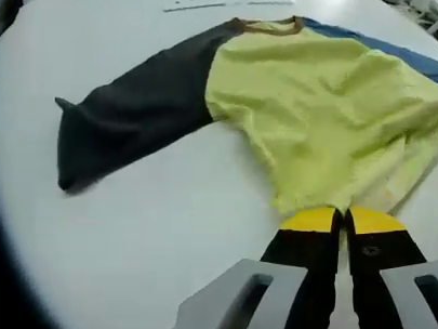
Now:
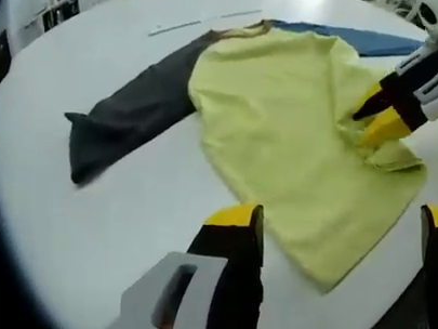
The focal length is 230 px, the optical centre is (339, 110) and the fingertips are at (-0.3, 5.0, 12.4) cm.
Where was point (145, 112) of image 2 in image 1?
[150, 112]
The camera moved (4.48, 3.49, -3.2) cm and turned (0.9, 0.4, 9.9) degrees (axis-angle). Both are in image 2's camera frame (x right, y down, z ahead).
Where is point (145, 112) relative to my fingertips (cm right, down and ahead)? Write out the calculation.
Same point in image 1: (150, 112)
Lens distortion: too large to triangulate
Depth ≈ 20.1 cm
Right of the camera ≈ -23.1 cm
Down from the camera ≈ 0.2 cm
From the fingertips = (right, down, depth) − fingertips = (-23.1, 0.2, 20.1) − (-0.3, 5.0, 12.4) = (-22.8, -4.8, 7.7) cm
Between the fingers? no
